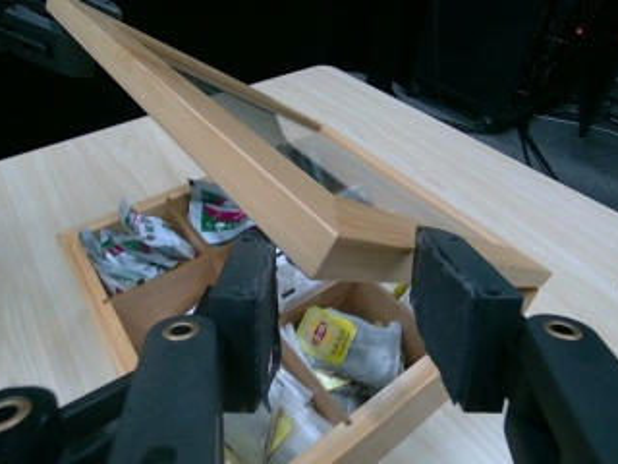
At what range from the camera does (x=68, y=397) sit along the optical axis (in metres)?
0.282

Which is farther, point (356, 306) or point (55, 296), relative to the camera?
point (55, 296)

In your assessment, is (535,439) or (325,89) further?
(325,89)

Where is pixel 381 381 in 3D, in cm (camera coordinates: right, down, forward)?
(4.1, 8.5, 23.7)

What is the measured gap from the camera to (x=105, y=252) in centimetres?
28.1

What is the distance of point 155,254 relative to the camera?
0.273 meters

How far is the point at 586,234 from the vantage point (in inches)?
16.01

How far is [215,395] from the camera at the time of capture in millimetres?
55

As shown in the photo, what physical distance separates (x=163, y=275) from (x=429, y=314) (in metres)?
0.213

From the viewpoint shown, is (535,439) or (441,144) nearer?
(535,439)

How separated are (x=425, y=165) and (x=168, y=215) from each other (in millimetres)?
302

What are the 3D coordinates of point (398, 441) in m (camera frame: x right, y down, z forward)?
(0.055, 0.128, 0.256)

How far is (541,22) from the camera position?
1489mm

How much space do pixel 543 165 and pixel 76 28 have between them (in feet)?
5.627

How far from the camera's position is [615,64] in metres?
1.362

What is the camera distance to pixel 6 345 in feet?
1.017

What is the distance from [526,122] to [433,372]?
187.4 cm

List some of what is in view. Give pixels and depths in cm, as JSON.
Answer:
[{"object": "lid", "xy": [219, 145], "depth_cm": 11.2}, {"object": "yellow tea bag", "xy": [331, 339], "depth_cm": 24.6}]
